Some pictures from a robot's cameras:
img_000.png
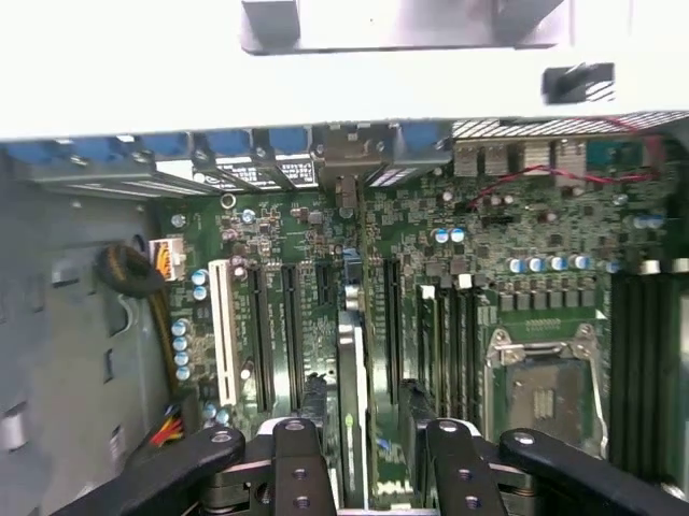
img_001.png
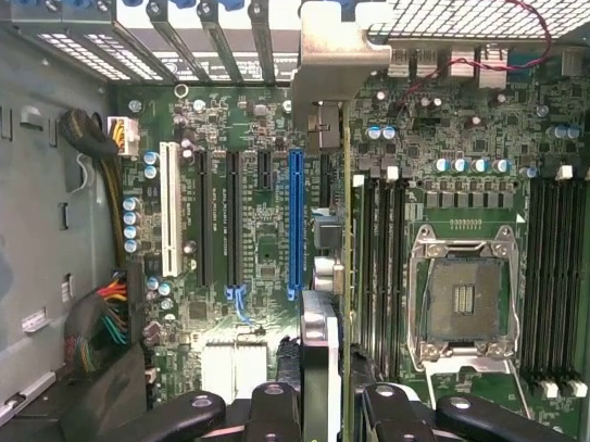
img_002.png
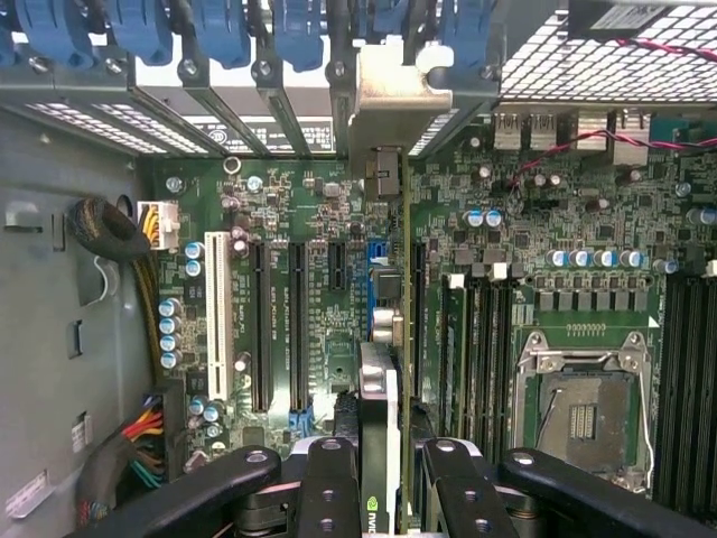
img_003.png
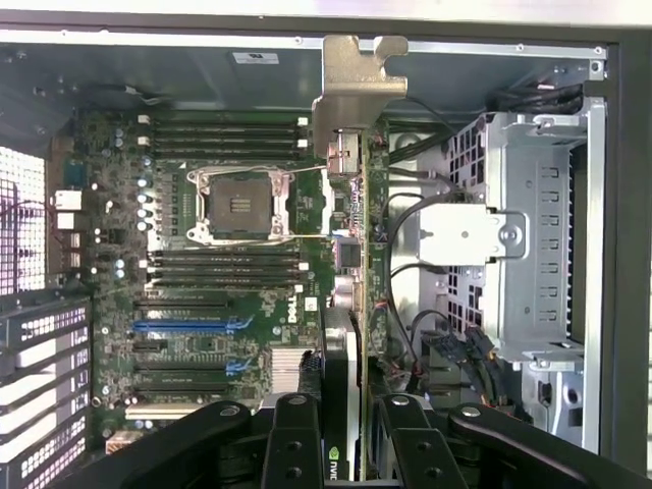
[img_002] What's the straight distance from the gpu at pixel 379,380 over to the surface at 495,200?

It's about 13.9 centimeters.

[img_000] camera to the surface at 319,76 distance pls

10.3 centimeters from the camera.

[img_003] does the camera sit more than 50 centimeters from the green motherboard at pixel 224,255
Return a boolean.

false

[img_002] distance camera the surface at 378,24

Around 11.2 centimeters.

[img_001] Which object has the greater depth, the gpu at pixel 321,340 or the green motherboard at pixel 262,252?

That would be the green motherboard.

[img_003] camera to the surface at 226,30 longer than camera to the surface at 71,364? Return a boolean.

false

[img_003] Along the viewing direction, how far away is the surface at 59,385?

About 33.6 centimeters.

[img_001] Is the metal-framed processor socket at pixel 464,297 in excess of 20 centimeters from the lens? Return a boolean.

true

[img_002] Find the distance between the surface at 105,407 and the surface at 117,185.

About 10.2 centimeters, straight-line.

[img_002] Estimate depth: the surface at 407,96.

The depth is 11.4 centimeters.

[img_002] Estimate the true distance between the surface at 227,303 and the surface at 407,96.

15.3 centimeters or so.

